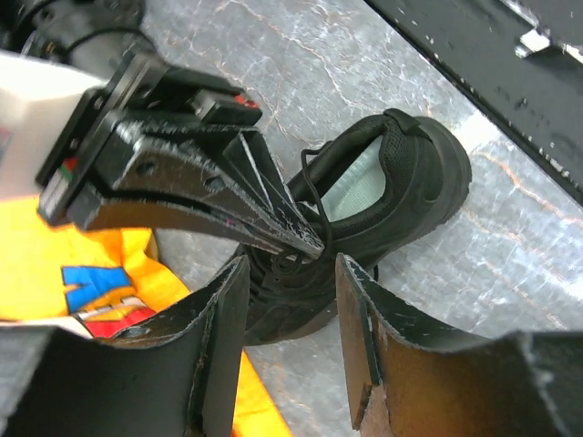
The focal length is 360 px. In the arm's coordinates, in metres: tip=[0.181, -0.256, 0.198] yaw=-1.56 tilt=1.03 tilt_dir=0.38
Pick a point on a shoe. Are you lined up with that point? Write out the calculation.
Shoe: at (392, 179)
Going straight down, the gripper lands at: (388, 251)
Gap right in the image ≈ 0.017 m
Gap up in the image ≈ 0.046 m
Image right, in the arm's axes = (cos(yaw), sin(yaw)) = (cos(-1.56), sin(-1.56)) = (0.011, -1.000)
Image up, in the arm's axes = (-sin(yaw), cos(yaw)) = (1.000, 0.011)
Move = gap right · image right + gap up · image up = 0.017 · (0.011, -1.000) + 0.046 · (1.000, 0.011) = (0.046, -0.016) m
New position = tip + move = (0.181, -0.256) + (0.046, -0.016) = (0.227, -0.272) m
Distance to move = √(0.046² + (-0.016)²) = 0.049 m
Lined up (within 0.02 m)? 0.049 ≥ 0.02, so no
